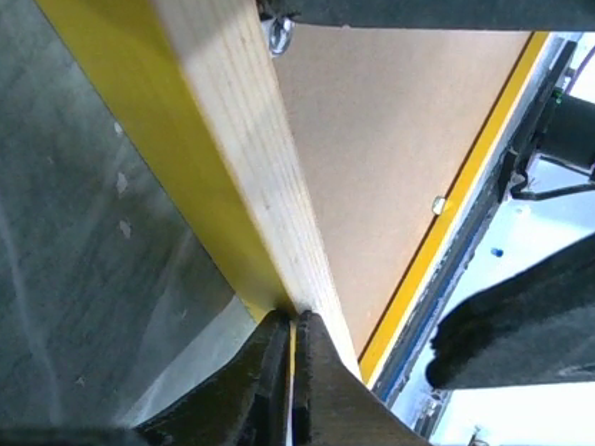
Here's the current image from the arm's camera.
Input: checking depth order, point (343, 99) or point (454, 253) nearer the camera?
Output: point (343, 99)
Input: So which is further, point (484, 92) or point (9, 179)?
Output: point (484, 92)
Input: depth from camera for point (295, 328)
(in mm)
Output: 131
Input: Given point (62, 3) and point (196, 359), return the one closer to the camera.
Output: point (62, 3)
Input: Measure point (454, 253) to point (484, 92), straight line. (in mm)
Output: 201
